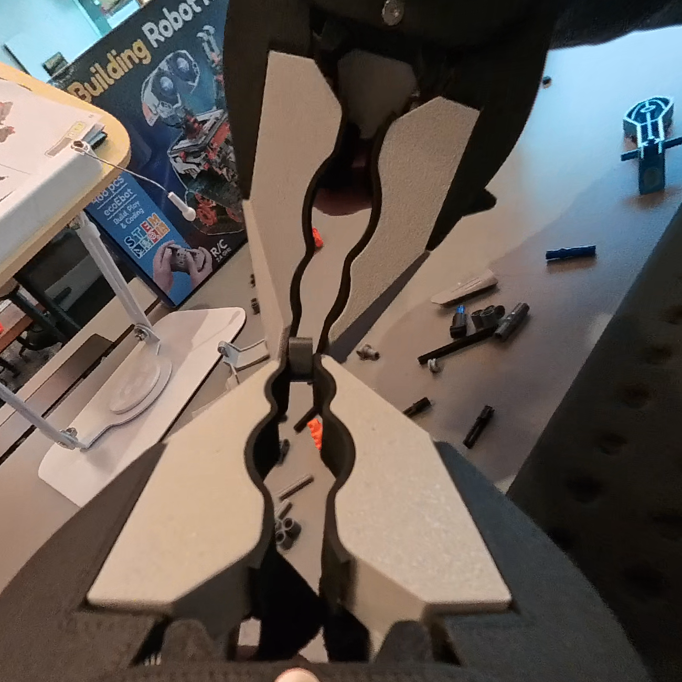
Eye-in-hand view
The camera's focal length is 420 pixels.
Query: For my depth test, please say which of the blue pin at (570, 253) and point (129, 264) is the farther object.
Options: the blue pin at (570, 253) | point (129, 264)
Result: point (129, 264)
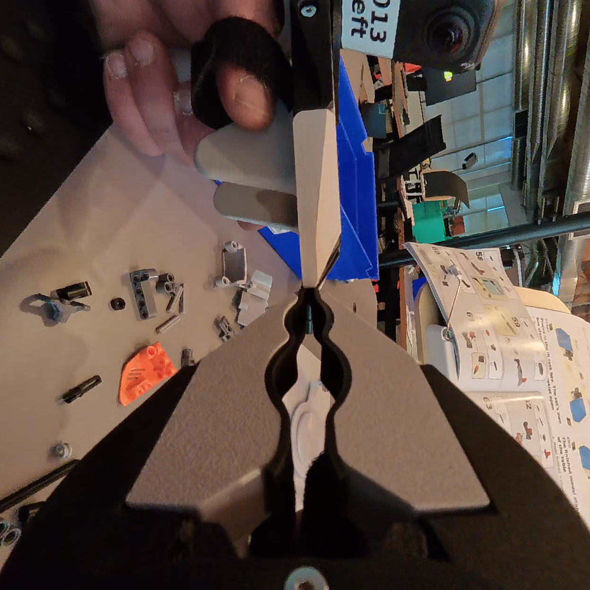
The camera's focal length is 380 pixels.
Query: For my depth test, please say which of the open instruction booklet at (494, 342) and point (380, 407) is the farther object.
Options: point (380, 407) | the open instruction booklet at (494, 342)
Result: the open instruction booklet at (494, 342)
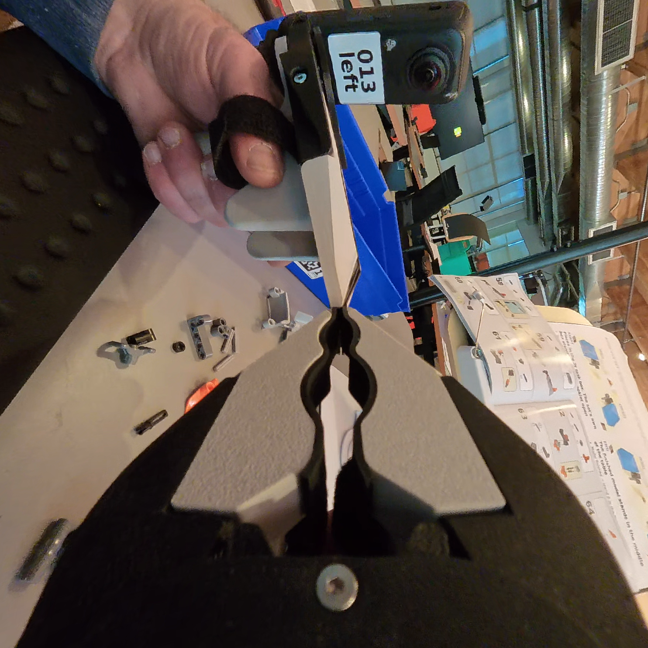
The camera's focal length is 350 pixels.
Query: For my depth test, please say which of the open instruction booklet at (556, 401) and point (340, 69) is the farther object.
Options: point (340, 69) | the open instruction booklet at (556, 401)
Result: the open instruction booklet at (556, 401)
